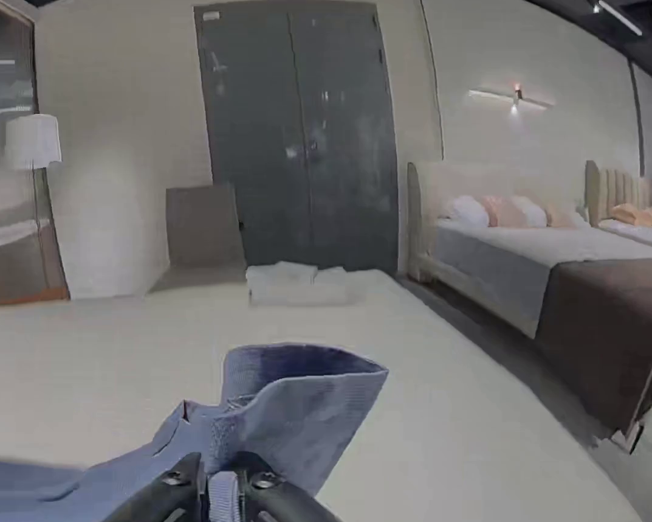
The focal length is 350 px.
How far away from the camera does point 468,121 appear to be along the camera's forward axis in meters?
2.81

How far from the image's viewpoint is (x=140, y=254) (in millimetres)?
2392

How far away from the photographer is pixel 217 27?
2.23 m

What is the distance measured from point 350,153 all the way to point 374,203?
1.450 ft

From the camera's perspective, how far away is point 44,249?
77.70 inches

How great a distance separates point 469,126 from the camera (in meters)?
2.82

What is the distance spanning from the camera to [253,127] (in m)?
2.47

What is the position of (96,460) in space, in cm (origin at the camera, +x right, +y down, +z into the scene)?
(-28.2, 25.5, 31.9)

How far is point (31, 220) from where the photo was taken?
1857 mm

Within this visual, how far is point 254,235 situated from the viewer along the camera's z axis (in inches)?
103.72

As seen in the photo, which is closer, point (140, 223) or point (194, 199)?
point (194, 199)

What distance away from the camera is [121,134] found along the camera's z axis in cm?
219.7

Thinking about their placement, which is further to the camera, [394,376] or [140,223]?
[140,223]

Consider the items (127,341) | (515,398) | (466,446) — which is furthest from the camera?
(127,341)

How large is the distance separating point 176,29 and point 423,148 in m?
2.15

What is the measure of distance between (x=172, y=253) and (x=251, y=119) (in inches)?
52.35

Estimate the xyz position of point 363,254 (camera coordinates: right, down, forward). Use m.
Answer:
(0.316, -0.056, 2.901)

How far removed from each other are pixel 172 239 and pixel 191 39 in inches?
67.80

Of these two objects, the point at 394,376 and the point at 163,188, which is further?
the point at 163,188

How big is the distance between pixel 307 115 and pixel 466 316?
71.04 inches

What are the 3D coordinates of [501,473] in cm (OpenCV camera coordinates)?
(23.2, 24.0, 34.3)

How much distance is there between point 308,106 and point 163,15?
136.5 centimetres

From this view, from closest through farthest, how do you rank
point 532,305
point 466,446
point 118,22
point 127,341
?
point 466,446 < point 127,341 < point 532,305 < point 118,22
